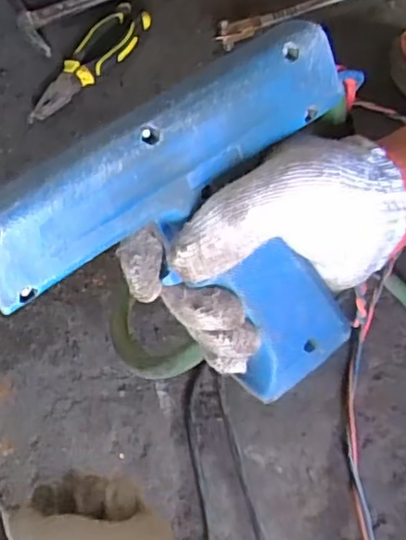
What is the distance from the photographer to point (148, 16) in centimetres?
75.8

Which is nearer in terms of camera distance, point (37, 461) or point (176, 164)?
point (176, 164)

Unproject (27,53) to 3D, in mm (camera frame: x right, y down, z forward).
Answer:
(-223, -276, 745)

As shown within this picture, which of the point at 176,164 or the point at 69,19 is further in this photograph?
the point at 69,19

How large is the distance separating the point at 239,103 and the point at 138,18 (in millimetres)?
571

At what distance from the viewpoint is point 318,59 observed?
25.1 cm

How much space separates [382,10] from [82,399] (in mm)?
613

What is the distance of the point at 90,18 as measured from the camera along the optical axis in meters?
0.757

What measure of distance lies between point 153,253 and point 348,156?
0.312ft

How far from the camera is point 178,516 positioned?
22.47 inches

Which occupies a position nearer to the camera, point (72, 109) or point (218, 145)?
point (218, 145)

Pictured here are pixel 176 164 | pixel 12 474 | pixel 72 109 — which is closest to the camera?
pixel 176 164

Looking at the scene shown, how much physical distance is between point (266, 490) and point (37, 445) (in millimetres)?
214

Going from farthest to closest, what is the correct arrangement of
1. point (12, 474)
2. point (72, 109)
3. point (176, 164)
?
point (72, 109), point (12, 474), point (176, 164)

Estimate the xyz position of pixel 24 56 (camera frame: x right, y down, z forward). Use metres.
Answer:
(-0.227, -0.272, 0.745)

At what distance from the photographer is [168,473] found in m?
0.583

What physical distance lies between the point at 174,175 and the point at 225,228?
29mm

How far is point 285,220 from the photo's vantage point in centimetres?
24.4

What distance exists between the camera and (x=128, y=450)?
0.587m

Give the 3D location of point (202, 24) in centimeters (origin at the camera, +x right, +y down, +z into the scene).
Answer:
(-0.1, -31.8, 77.0)

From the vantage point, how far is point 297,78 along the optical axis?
249 mm

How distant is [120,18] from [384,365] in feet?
1.701

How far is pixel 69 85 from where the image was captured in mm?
711
